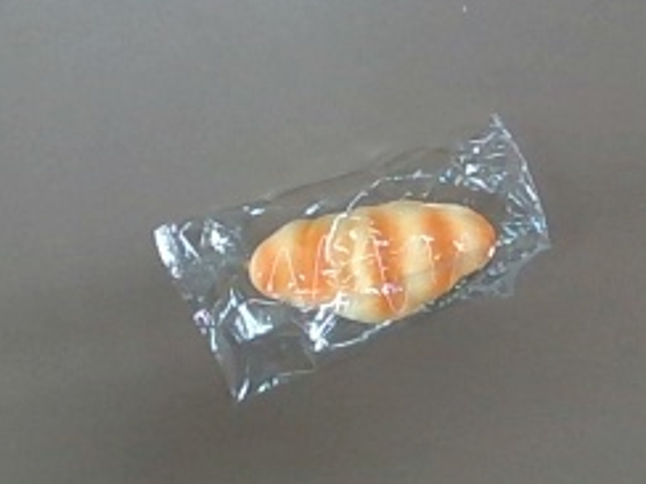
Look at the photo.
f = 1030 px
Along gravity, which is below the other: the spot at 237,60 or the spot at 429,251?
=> the spot at 237,60
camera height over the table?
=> approx. 564 mm
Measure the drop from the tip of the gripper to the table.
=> approx. 408 mm
